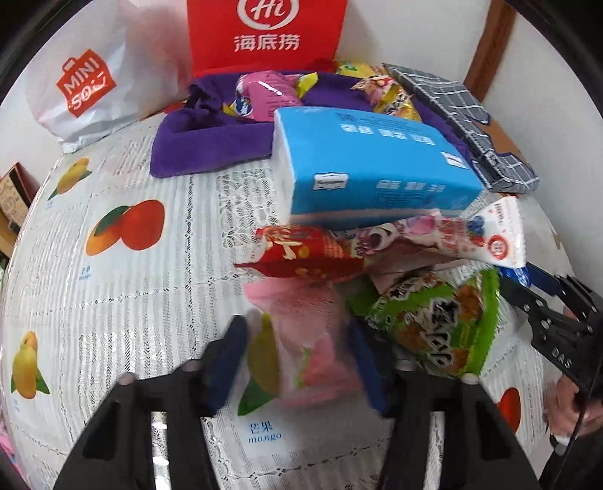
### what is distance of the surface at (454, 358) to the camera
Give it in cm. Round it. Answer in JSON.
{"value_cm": 9}

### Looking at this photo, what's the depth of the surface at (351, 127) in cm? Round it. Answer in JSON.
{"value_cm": 13}

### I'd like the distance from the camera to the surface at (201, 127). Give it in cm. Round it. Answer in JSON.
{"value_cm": 20}

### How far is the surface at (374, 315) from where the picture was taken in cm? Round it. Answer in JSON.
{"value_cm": 12}

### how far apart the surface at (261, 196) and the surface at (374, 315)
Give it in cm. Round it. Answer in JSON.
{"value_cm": 12}

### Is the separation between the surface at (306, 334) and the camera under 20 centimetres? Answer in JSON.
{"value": true}

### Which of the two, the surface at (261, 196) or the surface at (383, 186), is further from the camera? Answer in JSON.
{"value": "surface at (261, 196)"}

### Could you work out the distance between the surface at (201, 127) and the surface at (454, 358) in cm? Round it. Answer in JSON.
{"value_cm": 29}

